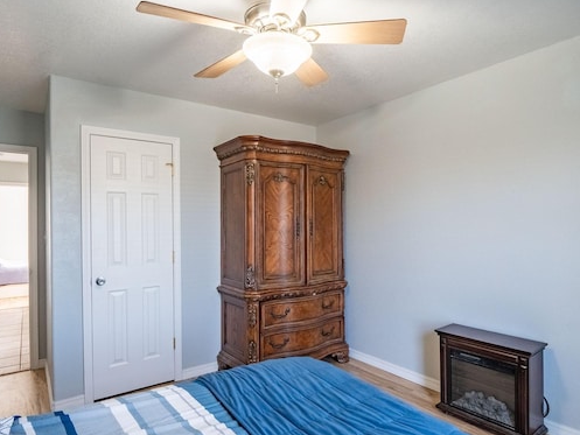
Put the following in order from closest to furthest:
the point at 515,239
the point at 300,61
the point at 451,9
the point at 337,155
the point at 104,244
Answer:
1. the point at 300,61
2. the point at 451,9
3. the point at 515,239
4. the point at 104,244
5. the point at 337,155

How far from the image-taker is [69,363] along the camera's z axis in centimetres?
288

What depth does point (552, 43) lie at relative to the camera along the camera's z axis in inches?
90.5

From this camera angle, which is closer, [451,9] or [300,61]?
[300,61]

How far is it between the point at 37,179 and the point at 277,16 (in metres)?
3.36

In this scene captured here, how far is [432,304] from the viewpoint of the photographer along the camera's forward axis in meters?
3.00

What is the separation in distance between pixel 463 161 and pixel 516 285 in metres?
0.98

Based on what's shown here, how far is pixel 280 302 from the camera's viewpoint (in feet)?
10.6

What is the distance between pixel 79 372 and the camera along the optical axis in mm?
2920

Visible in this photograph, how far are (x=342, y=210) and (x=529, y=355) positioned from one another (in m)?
2.12

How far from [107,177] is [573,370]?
352cm

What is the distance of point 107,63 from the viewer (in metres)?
2.67

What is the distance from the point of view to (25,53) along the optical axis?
8.24ft

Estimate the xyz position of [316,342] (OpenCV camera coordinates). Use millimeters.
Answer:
(255, 1167, 3455)

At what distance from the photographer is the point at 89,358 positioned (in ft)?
9.65

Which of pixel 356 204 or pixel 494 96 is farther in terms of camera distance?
pixel 356 204

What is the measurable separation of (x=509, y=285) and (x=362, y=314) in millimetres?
1478

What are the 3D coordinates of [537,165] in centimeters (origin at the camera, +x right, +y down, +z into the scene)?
(162, -34, 239)

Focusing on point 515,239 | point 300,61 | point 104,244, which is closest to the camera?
point 300,61

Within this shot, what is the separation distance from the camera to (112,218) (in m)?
3.08

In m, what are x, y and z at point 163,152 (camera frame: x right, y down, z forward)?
(-1.08, -0.56, 3.34)

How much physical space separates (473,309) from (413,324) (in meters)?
0.59
